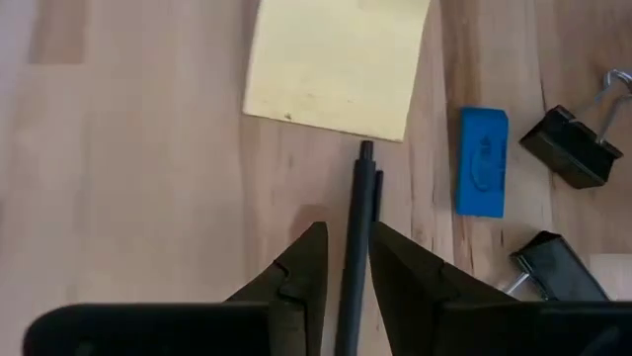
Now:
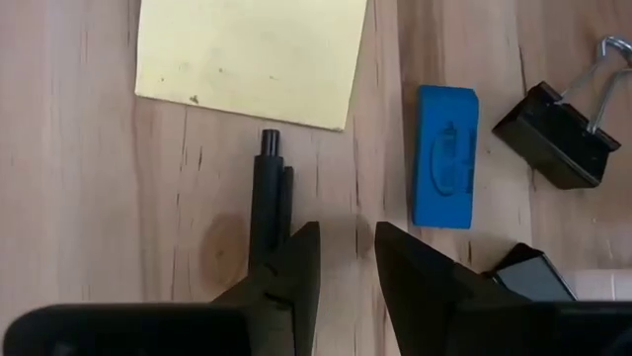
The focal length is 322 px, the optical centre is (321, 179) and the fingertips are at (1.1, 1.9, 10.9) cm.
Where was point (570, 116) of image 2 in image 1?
[582, 131]
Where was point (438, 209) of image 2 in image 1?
[477, 202]
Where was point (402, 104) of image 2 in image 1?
[447, 122]
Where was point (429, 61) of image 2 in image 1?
[468, 89]
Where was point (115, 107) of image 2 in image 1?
[226, 123]
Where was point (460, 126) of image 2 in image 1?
[493, 138]
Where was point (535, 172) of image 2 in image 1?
[554, 175]
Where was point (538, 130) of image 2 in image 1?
[556, 142]
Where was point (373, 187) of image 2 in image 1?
[425, 185]
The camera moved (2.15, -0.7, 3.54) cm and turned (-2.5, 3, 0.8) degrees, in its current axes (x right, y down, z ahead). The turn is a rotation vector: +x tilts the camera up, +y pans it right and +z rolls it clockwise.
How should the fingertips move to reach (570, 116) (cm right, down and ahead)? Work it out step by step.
Match in image 1: (582, 131)
Lens distortion: small, but the shift is too small to rely on once the turn is undone
Estimated depth ~ 10.4 cm
Right of the camera = (x - centre x) * depth / focal length = (570 - 321) * 10.4 / 322 = 8.0 cm
Down from the camera = (y - centre y) * depth / focal length = (116 - 179) * 10.4 / 322 = -2.0 cm
From the fingertips = (right, down, depth) - fingertips = (8.0, -2.0, 10.4) - (1.1, 1.9, 10.9) = (6.9, -3.9, -0.5) cm
Between the fingers? no
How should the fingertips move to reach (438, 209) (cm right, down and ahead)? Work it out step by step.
Match in image 1: (477, 202)
Lens distortion: small
Corrected for the turn = (477, 202) rotated by (2.5, -3, -0.8) degrees = (457, 186)
Shift in y = 186 - 209 = -23 px
Pixels from centre = 186 - 179 = 7 px
Depth = (focal length * move down - pixels from centre * move ahead) / shift = (322 * (-0.7) - 7 * 3.54) / (-23) = (-225.4 - 24.78) / (-23) = -250.18 / (-23) = 10.9 cm
Right of the camera = (x - centre x) * depth / focal length = (438 - 321) * 10.9 / 322 = 4.0 cm
Down from the camera = (y - centre y) * depth / focal length = (209 - 179) * 10.9 / 322 = 1.0 cm
From the fingertips = (right, down, depth) - fingertips = (4.0, 1.0, 10.9) - (1.1, 1.9, 10.9) = (2.9, -0.9, 0.0) cm
Between the fingers? maybe
